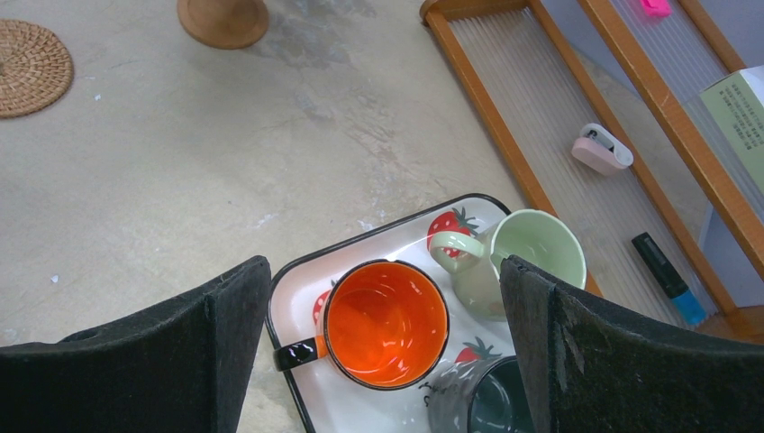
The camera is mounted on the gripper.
side offset from the jaws to the strawberry tray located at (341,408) = left 1.5 inches
fingertip distance (the orange cup) = 7.9 inches
